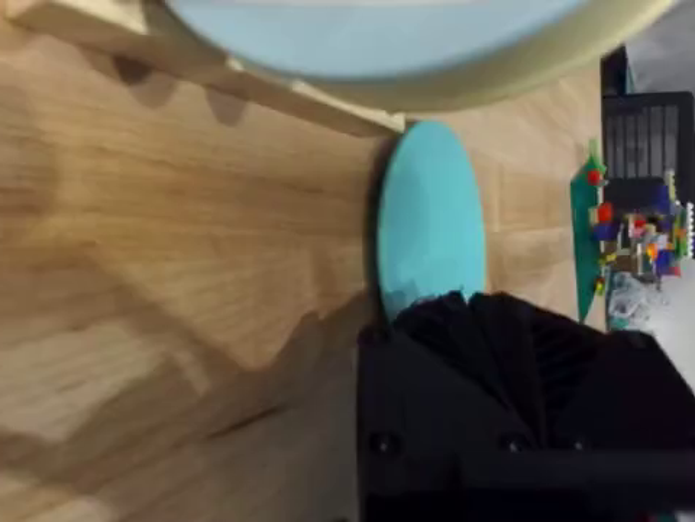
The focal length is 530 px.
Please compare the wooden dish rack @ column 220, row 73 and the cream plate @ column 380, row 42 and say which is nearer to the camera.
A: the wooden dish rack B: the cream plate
B
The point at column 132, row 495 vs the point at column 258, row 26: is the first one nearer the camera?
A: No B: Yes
A
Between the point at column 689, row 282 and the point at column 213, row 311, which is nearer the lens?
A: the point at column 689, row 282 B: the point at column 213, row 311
B
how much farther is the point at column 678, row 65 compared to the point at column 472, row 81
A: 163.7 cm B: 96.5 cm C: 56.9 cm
A
